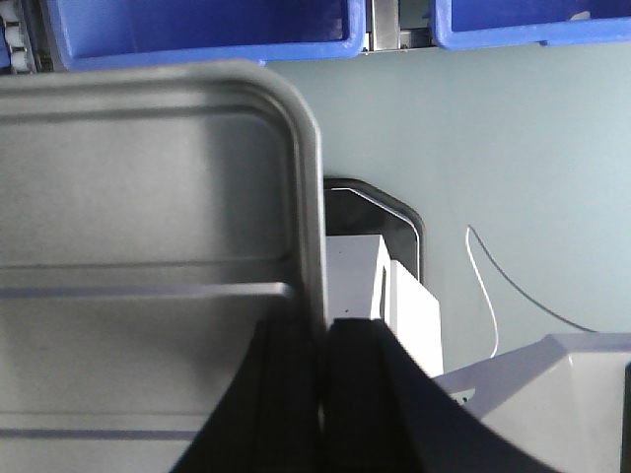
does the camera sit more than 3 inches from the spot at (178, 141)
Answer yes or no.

yes

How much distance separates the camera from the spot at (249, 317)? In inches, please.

about 4.9 inches

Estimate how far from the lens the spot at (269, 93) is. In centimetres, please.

about 11.4 centimetres

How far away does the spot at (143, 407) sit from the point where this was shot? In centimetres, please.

about 13.6 centimetres

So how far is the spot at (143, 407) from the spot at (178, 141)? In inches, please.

about 3.0 inches

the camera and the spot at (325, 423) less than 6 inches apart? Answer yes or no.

yes

